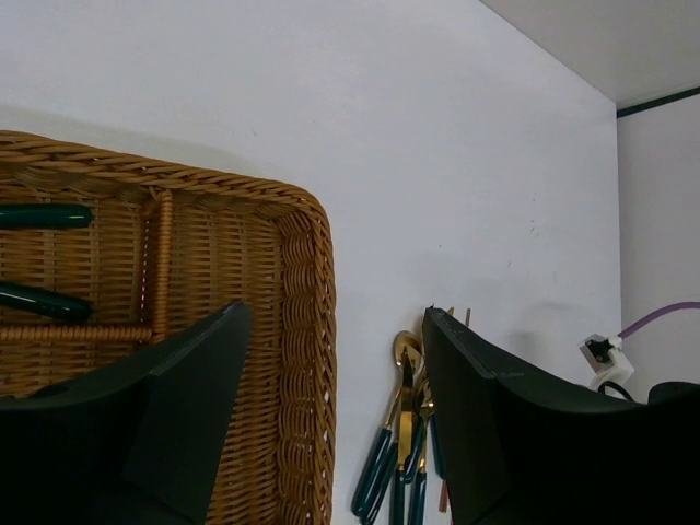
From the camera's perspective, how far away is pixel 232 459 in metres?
0.331

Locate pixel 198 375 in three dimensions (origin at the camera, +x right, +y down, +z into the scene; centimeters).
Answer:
(-3.7, 2.6, 10.3)

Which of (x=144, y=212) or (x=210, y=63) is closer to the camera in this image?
(x=144, y=212)

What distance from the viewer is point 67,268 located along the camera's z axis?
0.276 meters

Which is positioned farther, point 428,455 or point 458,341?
point 428,455

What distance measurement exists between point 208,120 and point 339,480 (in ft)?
1.104

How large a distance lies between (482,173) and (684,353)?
49.8cm

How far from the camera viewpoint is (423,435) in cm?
44.9

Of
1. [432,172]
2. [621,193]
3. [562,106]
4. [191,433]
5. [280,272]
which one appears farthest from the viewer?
[621,193]

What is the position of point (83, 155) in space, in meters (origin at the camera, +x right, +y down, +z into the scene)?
(-0.149, -0.062, 0.238)

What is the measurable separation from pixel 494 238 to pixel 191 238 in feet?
1.274

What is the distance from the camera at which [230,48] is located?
35.8 cm

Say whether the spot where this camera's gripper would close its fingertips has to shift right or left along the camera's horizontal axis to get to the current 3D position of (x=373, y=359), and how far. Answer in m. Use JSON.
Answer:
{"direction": "right", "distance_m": 0.029}

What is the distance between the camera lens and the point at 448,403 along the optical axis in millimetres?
109

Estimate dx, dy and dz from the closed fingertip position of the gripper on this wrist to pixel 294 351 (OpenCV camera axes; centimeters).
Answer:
(-3.8, 5.2, 19.5)

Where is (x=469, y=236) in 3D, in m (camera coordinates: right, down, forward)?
(0.147, -0.036, 0.529)

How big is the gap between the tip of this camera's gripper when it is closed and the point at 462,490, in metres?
0.070

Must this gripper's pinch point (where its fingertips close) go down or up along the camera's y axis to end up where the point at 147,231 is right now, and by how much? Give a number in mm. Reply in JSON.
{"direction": "up", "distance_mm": 41}

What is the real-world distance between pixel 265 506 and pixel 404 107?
0.412 m

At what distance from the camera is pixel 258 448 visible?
34.3 cm

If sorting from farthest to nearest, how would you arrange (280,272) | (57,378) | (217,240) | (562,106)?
(562,106), (280,272), (217,240), (57,378)

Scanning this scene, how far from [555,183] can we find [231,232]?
533 mm

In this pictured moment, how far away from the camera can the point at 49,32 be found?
282 millimetres

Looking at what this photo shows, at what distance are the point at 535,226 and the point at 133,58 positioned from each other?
0.536 meters

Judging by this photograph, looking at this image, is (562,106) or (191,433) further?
(562,106)

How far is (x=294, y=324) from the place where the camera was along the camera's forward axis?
34.8cm

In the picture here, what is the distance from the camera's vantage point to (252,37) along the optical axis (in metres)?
0.370
